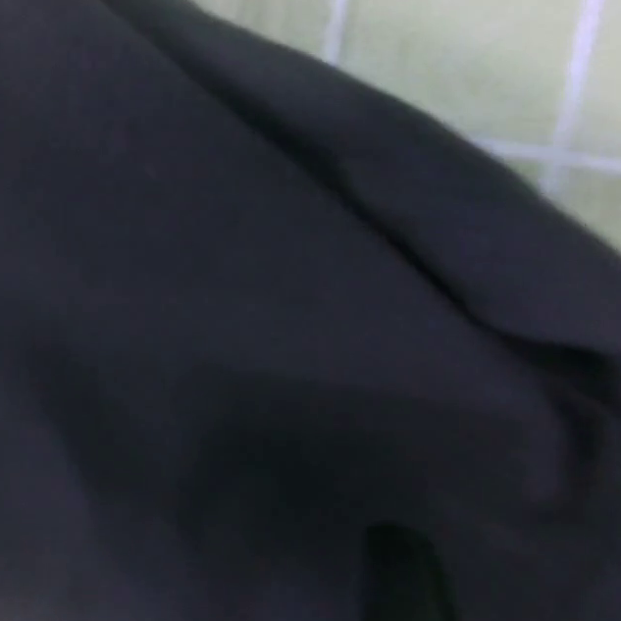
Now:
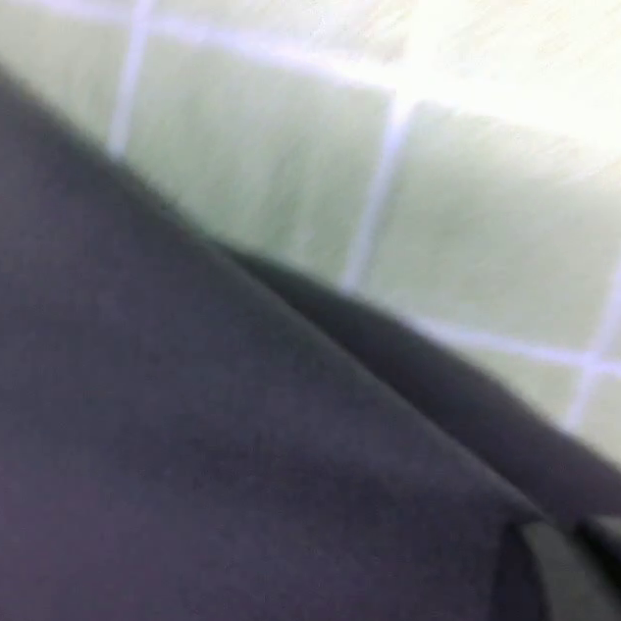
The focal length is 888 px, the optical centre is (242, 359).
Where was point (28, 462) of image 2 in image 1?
[59, 288]
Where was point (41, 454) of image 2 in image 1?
[70, 280]
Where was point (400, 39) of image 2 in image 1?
out of view
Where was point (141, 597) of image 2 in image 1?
[168, 406]
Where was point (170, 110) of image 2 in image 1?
out of view
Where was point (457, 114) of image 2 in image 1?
out of view
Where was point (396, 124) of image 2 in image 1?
out of view
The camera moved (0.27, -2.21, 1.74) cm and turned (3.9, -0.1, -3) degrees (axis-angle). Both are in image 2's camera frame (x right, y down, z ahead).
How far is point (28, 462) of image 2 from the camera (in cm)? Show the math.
In image 1: (59, 288)
Lens distortion: small
With the camera's turn undone = (59, 288) rotated by (-3.9, 0.1, 3) degrees = (64, 339)
Parallax in y = 339 - 462 = -123 px
Pixels from centre = 339 - 359 = -20 px
Depth = (focal length * move down - pixels from centre * move ahead) / parallax = (888 * (-2.21) - (-20) * 1.74) / (-123) = (-1962.48 - (-34.8)) / (-123) = -1927.68 / (-123) = 15.7 cm
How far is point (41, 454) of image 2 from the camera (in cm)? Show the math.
In image 1: (70, 280)
Lens distortion: small
With the camera's turn undone = (70, 280) rotated by (-3.9, 0.1, 3) degrees = (75, 332)
Parallax in y = 332 - 454 = -122 px
Pixels from centre = 332 - 359 = -27 px
Depth = (focal length * move down - pixels from centre * move ahead) / parallax = (888 * (-2.21) - (-27) * 1.74) / (-122) = (-1962.48 - (-46.98)) / (-122) = -1915.5 / (-122) = 15.7 cm
